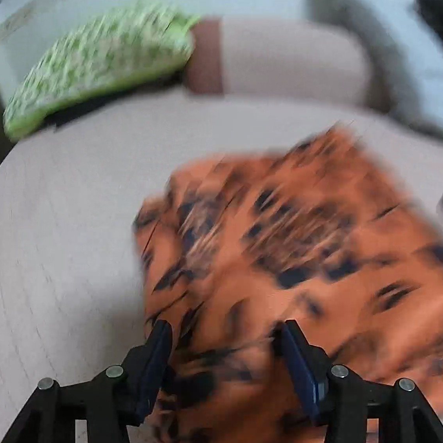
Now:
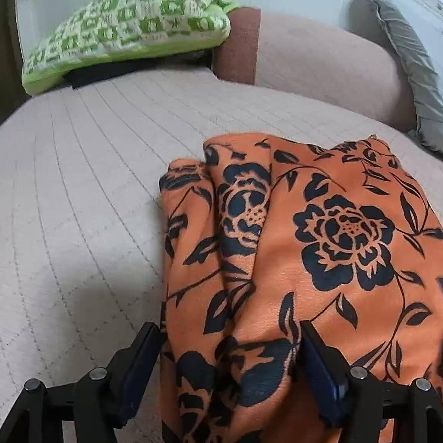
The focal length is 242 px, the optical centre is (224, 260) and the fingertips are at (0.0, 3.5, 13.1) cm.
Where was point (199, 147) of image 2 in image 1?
[167, 179]
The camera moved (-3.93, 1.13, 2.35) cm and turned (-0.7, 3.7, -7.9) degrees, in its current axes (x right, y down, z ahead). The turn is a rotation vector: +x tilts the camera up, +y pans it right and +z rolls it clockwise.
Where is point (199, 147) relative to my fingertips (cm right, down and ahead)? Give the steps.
In image 1: (167, 179)
Lens distortion: large, but it mostly cancels out here
Without the rotation = (167, 179) rotated by (0.7, -3.7, 7.9) degrees = (162, 166)
Shift in x = 162 - 199 = -37 px
Pixels from centre = 162 - 224 = -62 px
Depth = (focal length * move right - pixels from centre * move ahead) / shift = (242 * (-3.93) - (-62) * 2.35) / (-37) = (-951.06 - (-145.7)) / (-37) = -805.36 / (-37) = 21.8 cm
Right of the camera ~ -2.4 cm
Down from the camera ~ -11.0 cm
Offset = (right, down, depth) - fingertips = (-2.4, -11.0, 21.8) - (0.0, 3.5, 13.1) = (-2.4, -14.5, 8.7) cm
Is that point where the fingertips would close? no
